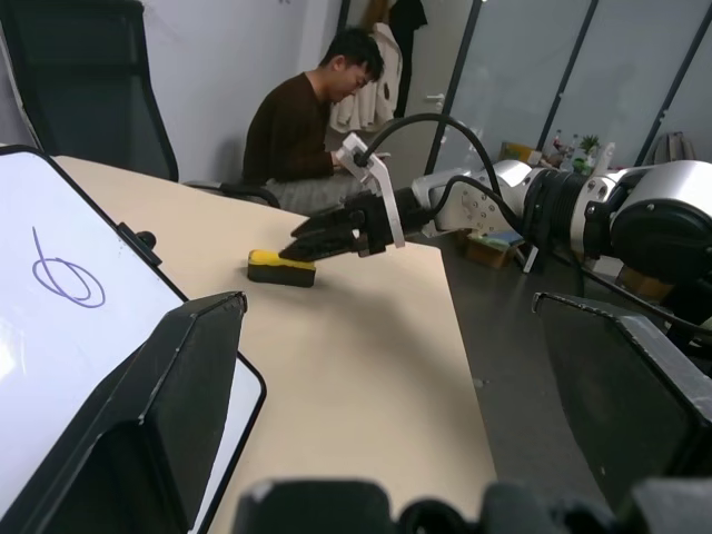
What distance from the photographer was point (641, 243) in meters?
0.303

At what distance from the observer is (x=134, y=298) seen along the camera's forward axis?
9.39 inches

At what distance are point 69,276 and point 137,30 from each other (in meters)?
1.002

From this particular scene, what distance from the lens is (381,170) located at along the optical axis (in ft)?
1.374

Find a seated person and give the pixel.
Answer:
[307,122]

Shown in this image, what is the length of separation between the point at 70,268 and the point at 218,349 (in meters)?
0.171

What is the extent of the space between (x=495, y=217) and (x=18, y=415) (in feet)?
1.173

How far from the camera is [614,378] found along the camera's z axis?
2.86 inches

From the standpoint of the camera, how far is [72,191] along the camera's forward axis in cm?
24.1

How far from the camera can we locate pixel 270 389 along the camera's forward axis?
32.1cm

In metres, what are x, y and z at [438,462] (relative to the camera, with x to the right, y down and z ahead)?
(0.055, 0.128, 0.293)

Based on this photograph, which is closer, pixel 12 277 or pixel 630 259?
pixel 12 277

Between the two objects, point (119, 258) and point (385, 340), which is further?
point (385, 340)

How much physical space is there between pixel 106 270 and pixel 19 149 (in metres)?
0.077

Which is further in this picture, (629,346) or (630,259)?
(630,259)

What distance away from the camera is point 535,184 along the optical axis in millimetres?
365

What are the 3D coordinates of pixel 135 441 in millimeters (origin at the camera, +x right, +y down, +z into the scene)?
(-30, 23, 58)

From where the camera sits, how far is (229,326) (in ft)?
0.304
